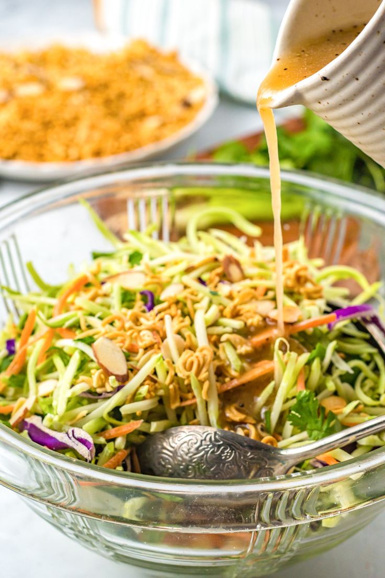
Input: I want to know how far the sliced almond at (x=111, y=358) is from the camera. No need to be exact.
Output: Around 46cm.
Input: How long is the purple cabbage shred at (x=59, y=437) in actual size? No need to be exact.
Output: Roughly 3cm.
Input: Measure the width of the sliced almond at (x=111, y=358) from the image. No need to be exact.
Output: About 1cm, judging by the image.
